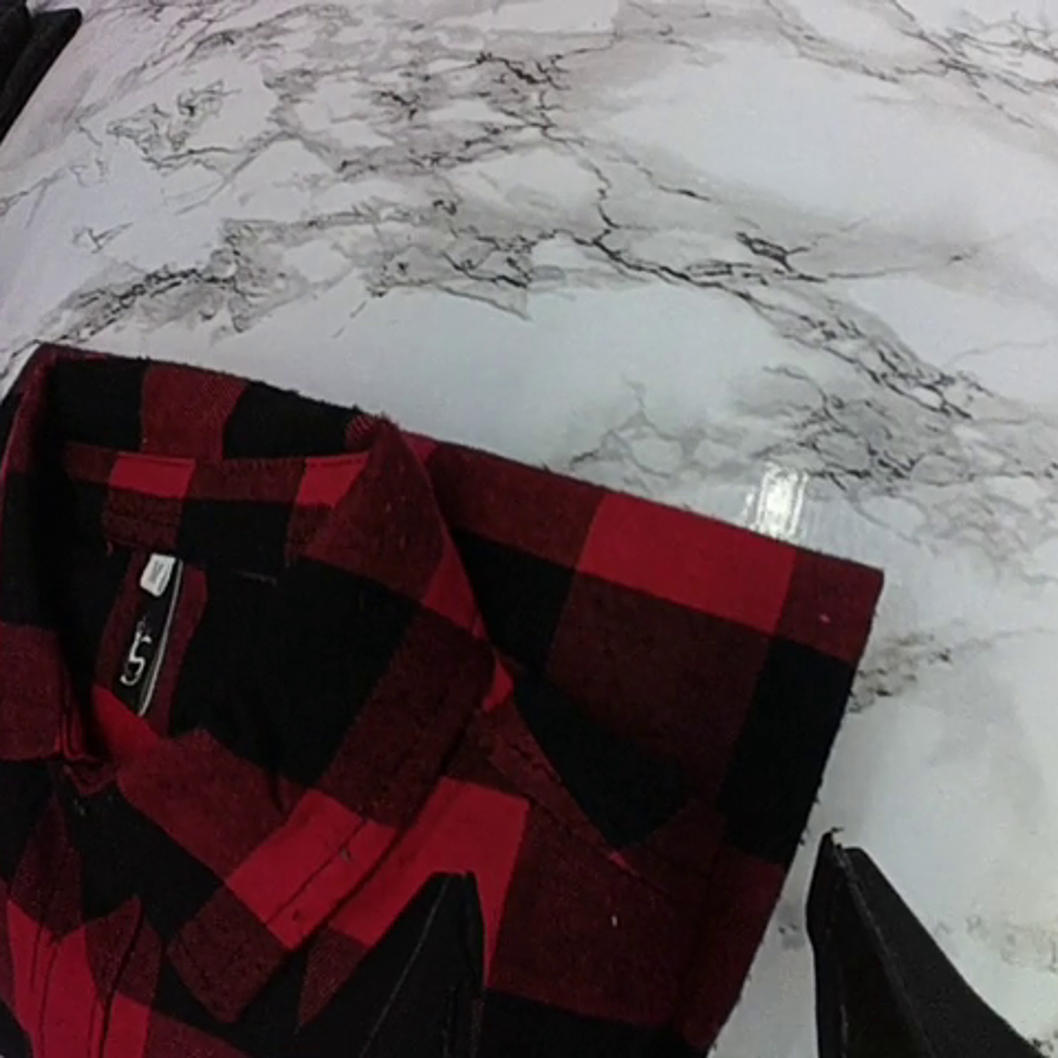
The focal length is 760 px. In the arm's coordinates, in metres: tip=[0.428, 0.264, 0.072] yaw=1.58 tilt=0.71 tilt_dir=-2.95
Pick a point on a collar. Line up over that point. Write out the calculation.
Collar: at (192, 463)
Where the gripper would land: (653, 863)
Offset right in the image ~ -0.103 m
Offset up in the image ~ 0.080 m
Image right, in the arm's axes = (cos(yaw), sin(yaw)) = (cos(1.58), sin(1.58)) = (-0.009, 1.000)
Image up, in the arm's axes = (-sin(yaw), cos(yaw)) = (-1.000, -0.009)
Move = offset right * image right + offset up * image up = -0.103 * (-0.009, 1.000) + 0.080 * (-1.000, -0.009) = (-0.079, -0.104) m
Goal = tip + move = (0.428, 0.264) + (-0.079, -0.104) = (0.349, 0.160) m
Length of the move = sqrt((-0.079)**2 + (-0.104)**2) = 0.131 m
Already lined up (within 0.02 m)? 0.131 >= 0.02, so no
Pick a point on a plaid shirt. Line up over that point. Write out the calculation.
Plaid shirt: at (452, 662)
Where the gripper would land: (653, 863)
Offset right in the image ~ -0.037 m
Offset up in the image ~ 0.036 m
Image right, in the arm's axes = (cos(yaw), sin(yaw)) = (cos(1.58), sin(1.58)) = (-0.009, 1.000)
Image up, in the arm's axes = (-sin(yaw), cos(yaw)) = (-1.000, -0.009)
Move = offset right * image right + offset up * image up = -0.037 * (-0.009, 1.000) + 0.036 * (-1.000, -0.009) = (-0.036, -0.037) m
Goal = tip + move = (0.428, 0.264) + (-0.036, -0.037) = (0.392, 0.227) m
Length of the move = sqrt((-0.036)**2 + (-0.037)**2) = 0.052 m
Already lined up (within 0.02 m)? 0.052 >= 0.02, so no
